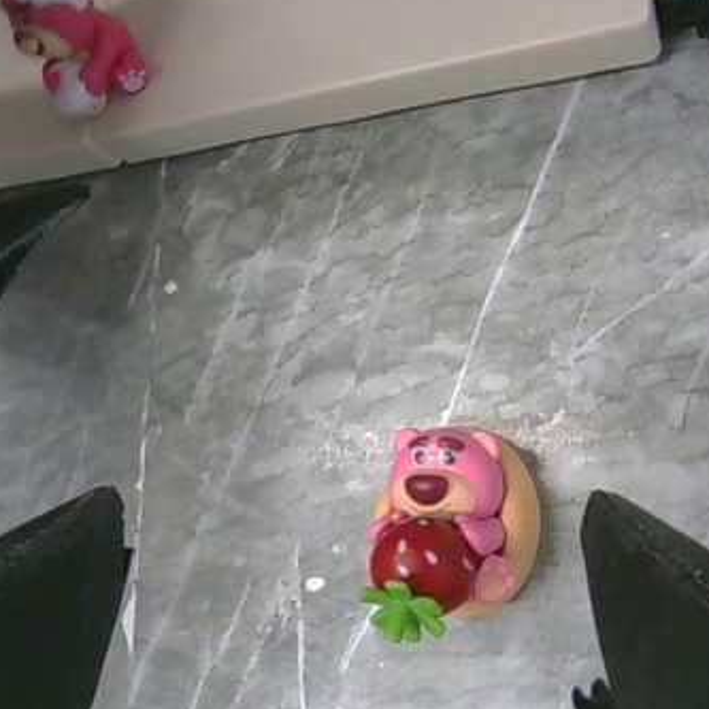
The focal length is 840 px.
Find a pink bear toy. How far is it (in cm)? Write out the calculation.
Location: (90, 50)
Edges: (27, 53), (98, 7)
Size in pixels = sqrt((98 - 27)**2 + (53 - 7)**2) = 85 px
Real size ~ 3.3 cm
Distance from the camera = focal length * real size / size in pixels = 840 * 3.3 / 85 = 32.6 cm
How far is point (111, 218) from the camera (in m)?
0.380
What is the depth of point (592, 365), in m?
0.277
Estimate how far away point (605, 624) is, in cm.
13.4
